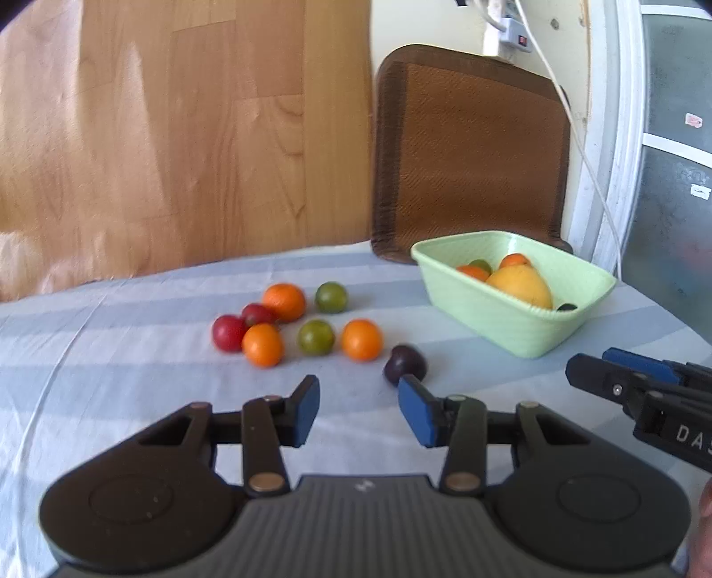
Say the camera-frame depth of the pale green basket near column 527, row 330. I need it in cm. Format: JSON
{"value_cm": 22.4}
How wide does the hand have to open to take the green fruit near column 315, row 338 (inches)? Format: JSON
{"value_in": 1.1}
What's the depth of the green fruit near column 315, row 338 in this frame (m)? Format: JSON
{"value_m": 0.236}
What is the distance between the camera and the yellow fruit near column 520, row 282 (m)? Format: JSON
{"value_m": 0.238}
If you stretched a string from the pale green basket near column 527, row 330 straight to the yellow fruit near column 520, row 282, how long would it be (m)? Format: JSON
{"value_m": 0.039}
